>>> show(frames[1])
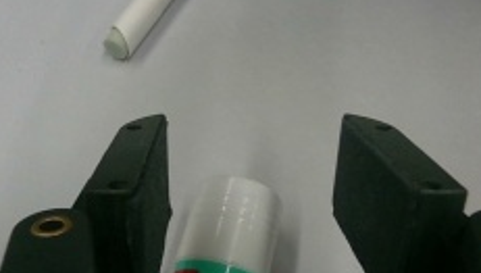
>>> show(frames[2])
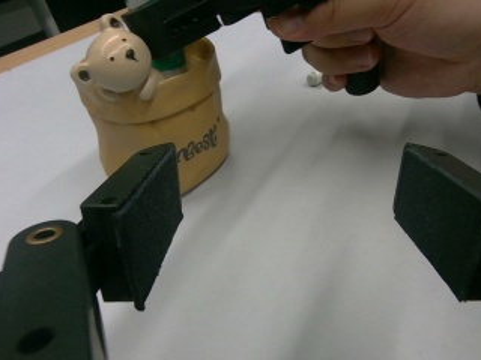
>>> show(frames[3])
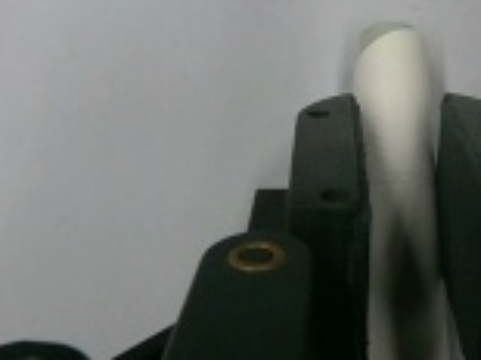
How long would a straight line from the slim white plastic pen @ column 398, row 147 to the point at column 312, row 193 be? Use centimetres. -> 2.4 centimetres
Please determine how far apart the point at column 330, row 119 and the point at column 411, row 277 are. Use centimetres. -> 2.6 centimetres
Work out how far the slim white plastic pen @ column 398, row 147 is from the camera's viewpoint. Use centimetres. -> 9.7 centimetres
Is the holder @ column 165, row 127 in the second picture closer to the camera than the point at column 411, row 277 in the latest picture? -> no
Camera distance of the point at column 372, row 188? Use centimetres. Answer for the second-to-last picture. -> 20.6 centimetres
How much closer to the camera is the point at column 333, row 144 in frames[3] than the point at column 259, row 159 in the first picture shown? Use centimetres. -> 6.6 centimetres
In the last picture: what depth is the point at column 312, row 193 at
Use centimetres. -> 8.0 centimetres
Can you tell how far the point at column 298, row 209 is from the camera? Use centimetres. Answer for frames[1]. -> 14.8 centimetres
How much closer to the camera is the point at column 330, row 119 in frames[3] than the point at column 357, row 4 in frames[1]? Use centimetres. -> 10.3 centimetres
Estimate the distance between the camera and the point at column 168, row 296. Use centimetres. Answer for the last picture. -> 10.9 centimetres
